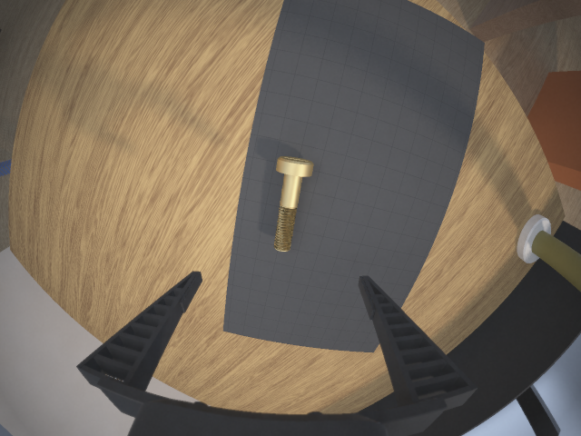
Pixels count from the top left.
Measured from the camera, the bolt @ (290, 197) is 25 cm away.
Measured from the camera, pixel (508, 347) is 30 cm away.
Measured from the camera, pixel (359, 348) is 37 cm away.
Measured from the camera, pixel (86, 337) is 39 cm away.
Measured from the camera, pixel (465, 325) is 36 cm away.
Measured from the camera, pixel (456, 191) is 28 cm away.
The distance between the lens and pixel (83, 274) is 34 cm.
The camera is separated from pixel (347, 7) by 20 cm.
